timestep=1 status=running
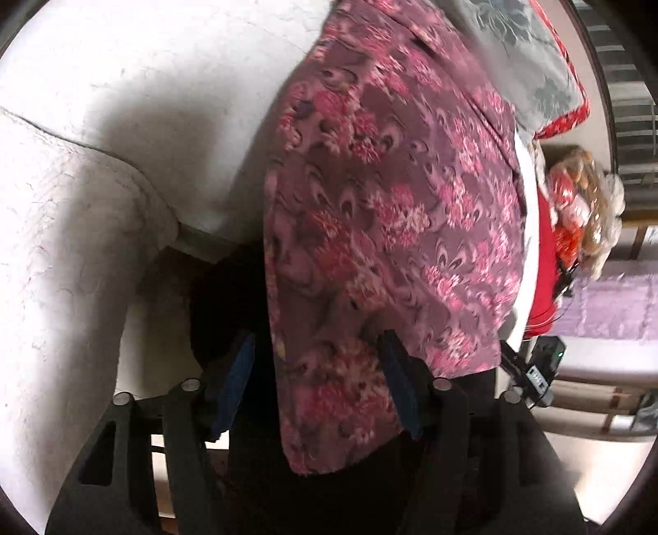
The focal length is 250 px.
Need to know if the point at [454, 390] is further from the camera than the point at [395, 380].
no
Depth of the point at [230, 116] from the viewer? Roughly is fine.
That's 12 cm.
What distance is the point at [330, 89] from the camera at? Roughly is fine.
That's 13 cm.
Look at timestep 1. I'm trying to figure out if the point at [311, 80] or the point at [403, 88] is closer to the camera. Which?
Going with the point at [311, 80].
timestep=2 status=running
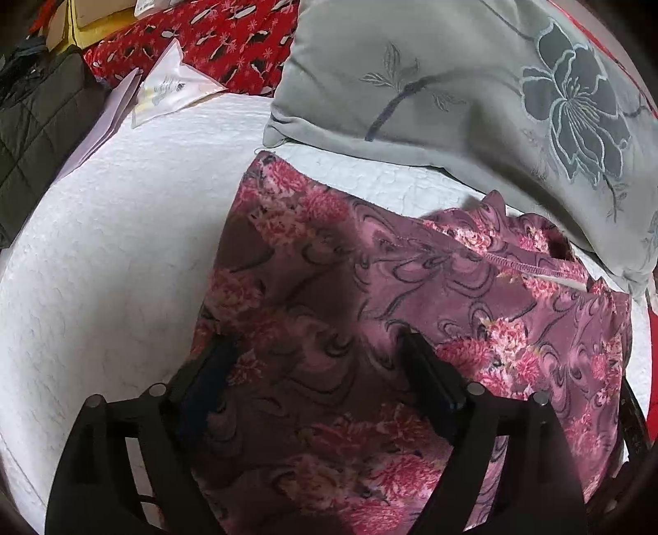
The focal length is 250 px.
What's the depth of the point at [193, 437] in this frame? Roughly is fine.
Estimated at 6 cm.
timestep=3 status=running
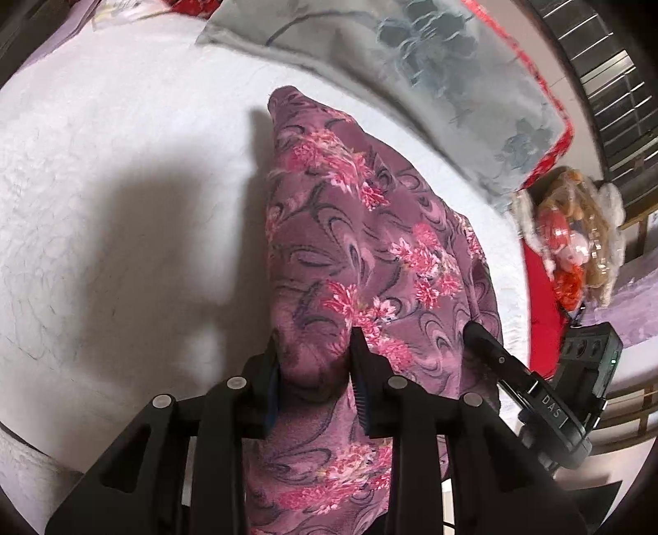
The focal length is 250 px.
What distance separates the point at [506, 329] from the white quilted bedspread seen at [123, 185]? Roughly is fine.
It's about 50 cm.
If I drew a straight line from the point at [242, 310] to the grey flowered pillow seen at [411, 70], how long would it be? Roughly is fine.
My estimate is 34 cm.
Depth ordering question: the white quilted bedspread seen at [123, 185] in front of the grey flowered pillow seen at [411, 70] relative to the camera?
yes
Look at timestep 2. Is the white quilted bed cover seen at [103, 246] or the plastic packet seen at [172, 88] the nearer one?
The white quilted bed cover is the nearer one.
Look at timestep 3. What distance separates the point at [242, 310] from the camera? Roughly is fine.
The depth is 15 cm.
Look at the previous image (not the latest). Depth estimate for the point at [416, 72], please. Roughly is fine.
Maybe 13 cm.
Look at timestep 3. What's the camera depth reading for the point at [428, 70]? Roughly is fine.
That's 23 cm.
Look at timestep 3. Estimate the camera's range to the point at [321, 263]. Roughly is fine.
The point at [321, 263] sits about 11 cm away.
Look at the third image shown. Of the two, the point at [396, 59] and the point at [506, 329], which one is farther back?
The point at [506, 329], it's more distant.
